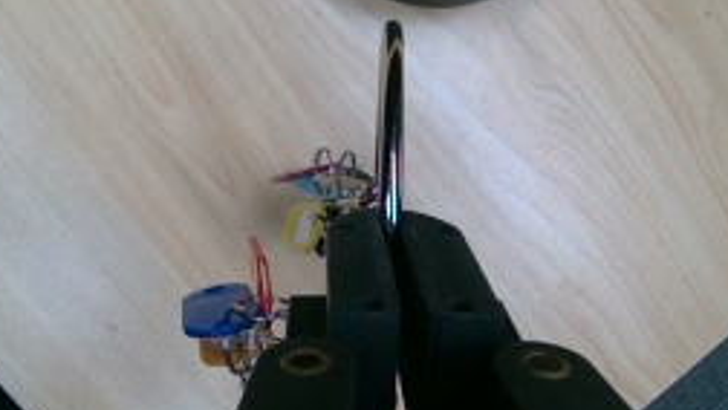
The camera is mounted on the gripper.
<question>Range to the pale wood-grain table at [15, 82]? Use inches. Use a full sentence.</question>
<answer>Measured from the camera, the pale wood-grain table at [15, 82] is 10.3 in away.</answer>
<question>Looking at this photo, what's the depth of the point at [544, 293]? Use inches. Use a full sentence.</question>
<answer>From where the picture was taken, the point at [544, 293] is about 12.9 in away.</answer>
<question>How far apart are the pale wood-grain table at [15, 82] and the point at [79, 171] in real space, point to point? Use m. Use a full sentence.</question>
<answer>The 3D distance between the pale wood-grain table at [15, 82] and the point at [79, 171] comes to 0.045 m.</answer>
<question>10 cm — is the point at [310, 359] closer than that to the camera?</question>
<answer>yes</answer>
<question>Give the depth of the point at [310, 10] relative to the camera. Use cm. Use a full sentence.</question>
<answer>In camera coordinates, the point at [310, 10] has a depth of 28.9 cm.</answer>
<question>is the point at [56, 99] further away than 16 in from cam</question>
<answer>no</answer>
